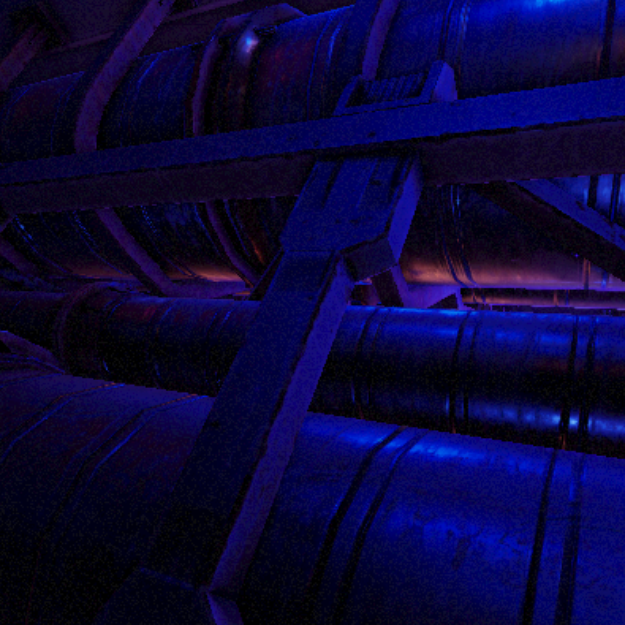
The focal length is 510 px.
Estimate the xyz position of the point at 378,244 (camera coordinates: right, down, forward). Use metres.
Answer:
(0.20, -0.20, 1.55)

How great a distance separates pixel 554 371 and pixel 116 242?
9.79 feet

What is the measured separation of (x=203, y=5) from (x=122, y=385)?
127 inches

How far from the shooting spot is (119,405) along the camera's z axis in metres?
2.06

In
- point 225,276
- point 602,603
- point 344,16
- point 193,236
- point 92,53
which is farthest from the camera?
point 92,53

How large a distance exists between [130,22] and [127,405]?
9.78 feet

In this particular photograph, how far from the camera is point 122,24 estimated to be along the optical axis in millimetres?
3867

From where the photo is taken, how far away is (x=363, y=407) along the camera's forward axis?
8.51 feet

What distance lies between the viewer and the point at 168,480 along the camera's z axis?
159 centimetres

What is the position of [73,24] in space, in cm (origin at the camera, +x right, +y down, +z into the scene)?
(-205, -245, 481)

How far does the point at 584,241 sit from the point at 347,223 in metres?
1.16

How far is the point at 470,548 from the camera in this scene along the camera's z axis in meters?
1.14

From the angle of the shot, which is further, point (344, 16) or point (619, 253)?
point (344, 16)

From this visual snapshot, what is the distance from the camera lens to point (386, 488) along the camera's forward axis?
1367 millimetres

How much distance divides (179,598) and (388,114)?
5.41 ft

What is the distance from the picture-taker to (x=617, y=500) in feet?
3.84

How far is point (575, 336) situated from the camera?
85.0 inches

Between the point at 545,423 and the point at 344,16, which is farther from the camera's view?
the point at 344,16

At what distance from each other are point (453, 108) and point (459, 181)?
23cm

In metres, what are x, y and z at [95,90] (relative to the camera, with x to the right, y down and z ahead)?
(-1.40, -1.41, 3.56)

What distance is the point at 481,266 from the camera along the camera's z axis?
9.44ft

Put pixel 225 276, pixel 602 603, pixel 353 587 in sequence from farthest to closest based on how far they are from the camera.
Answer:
pixel 225 276 > pixel 353 587 > pixel 602 603

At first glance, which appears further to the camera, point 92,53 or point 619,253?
point 92,53
